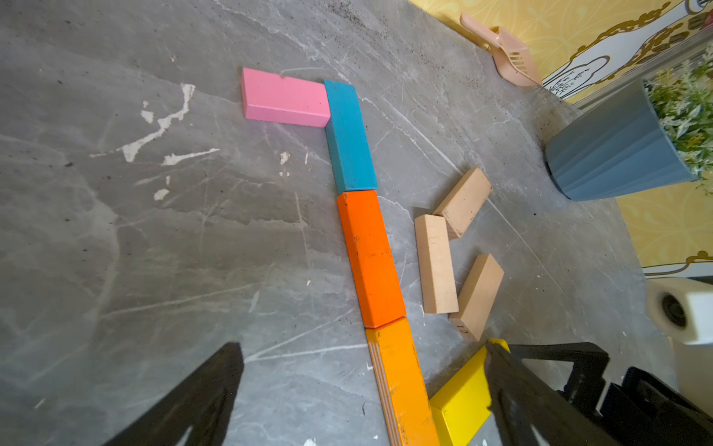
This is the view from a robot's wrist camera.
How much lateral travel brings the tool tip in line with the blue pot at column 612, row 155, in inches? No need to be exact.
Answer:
Approximately 13 inches right.
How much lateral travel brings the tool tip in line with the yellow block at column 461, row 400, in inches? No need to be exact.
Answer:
Approximately 3 inches right.
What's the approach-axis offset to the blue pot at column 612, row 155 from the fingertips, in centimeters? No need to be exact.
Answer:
25 centimeters along the approach axis.
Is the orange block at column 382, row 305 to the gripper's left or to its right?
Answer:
Easy: right.
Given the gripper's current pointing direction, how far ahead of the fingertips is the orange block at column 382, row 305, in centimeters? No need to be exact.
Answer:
I'd say 6 centimeters.
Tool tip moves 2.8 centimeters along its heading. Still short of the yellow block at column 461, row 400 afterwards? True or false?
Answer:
true
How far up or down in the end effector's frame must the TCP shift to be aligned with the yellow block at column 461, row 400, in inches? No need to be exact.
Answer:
It's 4 inches down.
